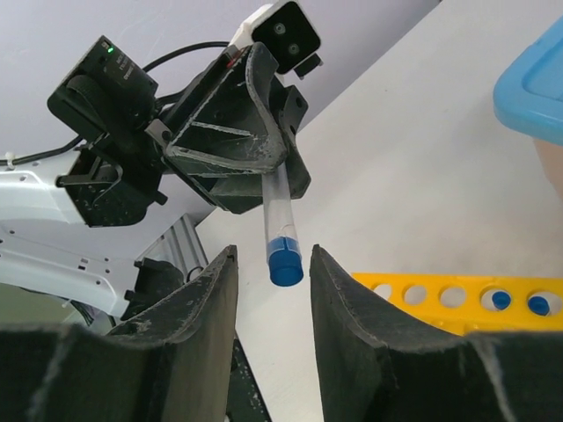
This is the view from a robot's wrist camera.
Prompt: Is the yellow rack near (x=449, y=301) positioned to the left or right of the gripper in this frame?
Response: right

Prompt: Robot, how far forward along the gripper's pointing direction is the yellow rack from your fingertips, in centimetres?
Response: 6.3 cm

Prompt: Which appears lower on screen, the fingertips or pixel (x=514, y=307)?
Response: pixel (x=514, y=307)

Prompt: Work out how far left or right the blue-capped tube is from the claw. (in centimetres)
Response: right by 0.3 cm

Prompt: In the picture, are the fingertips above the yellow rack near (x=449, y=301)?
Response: yes

